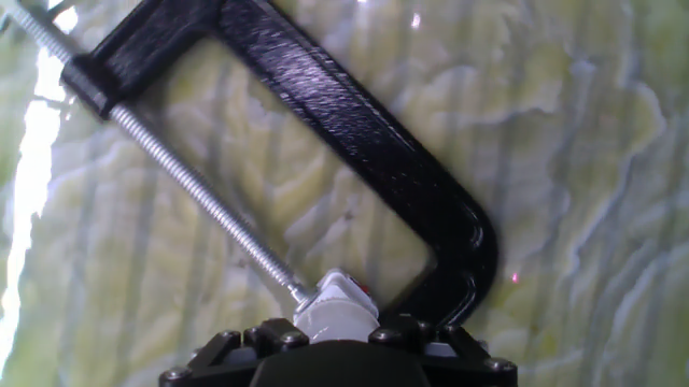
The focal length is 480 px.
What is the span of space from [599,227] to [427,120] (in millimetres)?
140

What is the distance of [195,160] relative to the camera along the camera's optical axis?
335mm

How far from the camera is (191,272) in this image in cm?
33.7

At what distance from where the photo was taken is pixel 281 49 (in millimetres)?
322

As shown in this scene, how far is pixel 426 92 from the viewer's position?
0.34 metres

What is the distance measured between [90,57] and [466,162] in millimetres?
255

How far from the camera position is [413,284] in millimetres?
335

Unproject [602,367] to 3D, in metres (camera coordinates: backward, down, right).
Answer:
(-0.343, 0.125, 0.179)

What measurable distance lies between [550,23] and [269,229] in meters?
0.24

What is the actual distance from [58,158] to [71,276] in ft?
0.27

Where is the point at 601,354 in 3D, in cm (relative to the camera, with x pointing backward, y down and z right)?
(-34.3, 11.6, 17.8)

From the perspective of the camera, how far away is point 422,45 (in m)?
0.34

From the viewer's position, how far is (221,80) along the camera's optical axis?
334 mm

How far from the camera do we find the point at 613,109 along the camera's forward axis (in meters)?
0.34

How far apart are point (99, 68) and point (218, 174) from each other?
0.323 ft

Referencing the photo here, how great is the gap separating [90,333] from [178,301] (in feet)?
0.21

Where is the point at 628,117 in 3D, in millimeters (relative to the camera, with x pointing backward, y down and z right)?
(-338, -49, 194)

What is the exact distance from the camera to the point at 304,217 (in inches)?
13.29
